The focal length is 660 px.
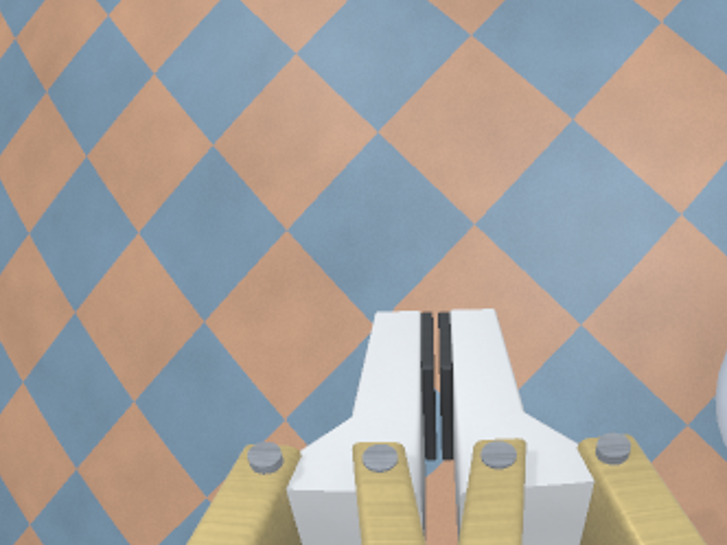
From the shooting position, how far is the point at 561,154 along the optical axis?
0.186 meters

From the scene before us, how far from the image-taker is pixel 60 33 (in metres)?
0.259

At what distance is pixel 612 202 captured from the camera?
0.180 meters

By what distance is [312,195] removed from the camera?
0.211 m

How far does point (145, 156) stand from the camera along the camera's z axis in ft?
0.771

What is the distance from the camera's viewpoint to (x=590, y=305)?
7.11 inches
